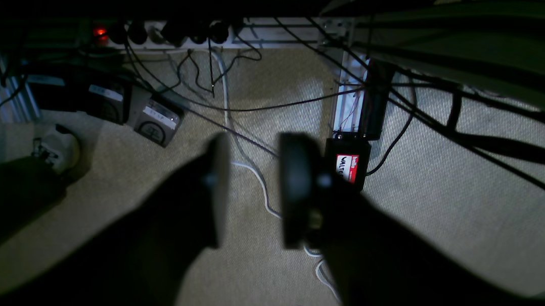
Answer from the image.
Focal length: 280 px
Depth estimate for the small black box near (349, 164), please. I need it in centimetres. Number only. 66.6
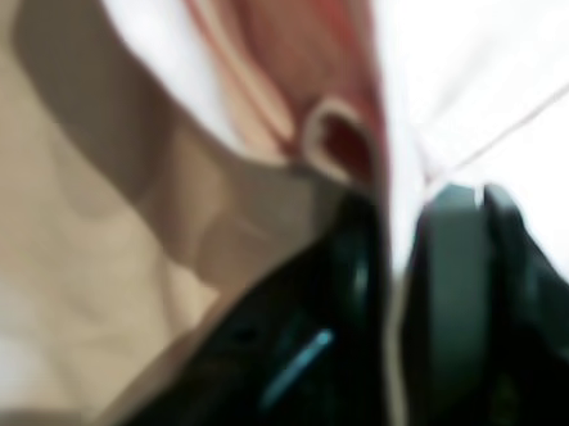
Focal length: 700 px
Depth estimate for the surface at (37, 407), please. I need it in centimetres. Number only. 15.3
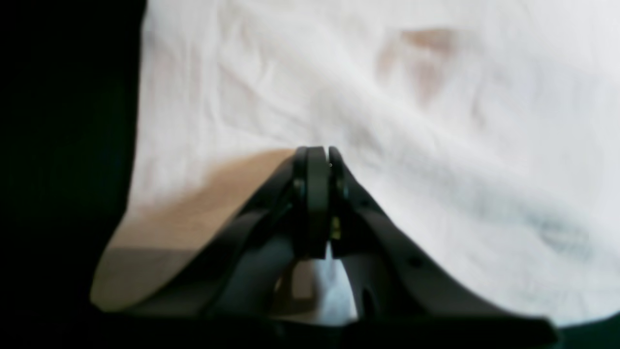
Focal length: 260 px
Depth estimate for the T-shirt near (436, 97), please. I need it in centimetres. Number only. 13.7
